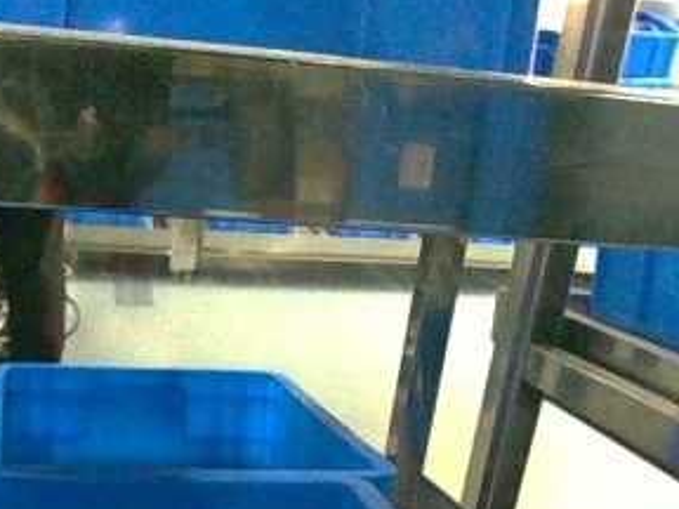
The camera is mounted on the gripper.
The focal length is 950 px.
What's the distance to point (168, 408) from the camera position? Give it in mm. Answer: 1039mm
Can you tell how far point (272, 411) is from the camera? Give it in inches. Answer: 41in
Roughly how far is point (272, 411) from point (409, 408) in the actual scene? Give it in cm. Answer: 16cm
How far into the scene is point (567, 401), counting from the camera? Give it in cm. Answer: 97cm
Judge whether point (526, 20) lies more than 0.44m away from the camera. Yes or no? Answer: yes
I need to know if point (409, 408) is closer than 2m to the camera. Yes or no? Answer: yes
